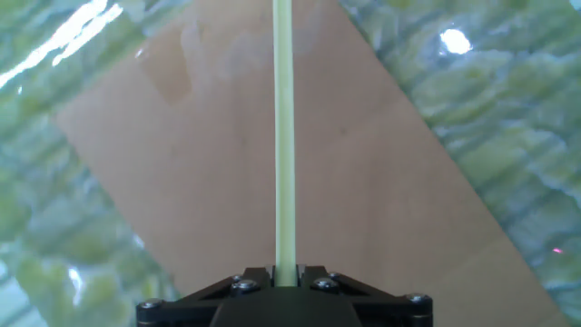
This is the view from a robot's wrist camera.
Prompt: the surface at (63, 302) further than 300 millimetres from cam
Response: yep

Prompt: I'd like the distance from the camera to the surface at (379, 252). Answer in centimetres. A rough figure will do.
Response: Approximately 39 centimetres.

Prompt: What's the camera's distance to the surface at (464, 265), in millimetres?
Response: About 385 millimetres from the camera.

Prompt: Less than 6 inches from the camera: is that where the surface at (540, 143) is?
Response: nope

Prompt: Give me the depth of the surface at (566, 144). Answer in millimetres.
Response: Around 369 millimetres.

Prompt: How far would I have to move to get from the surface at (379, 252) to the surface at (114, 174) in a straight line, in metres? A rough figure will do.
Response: My estimate is 0.27 metres.

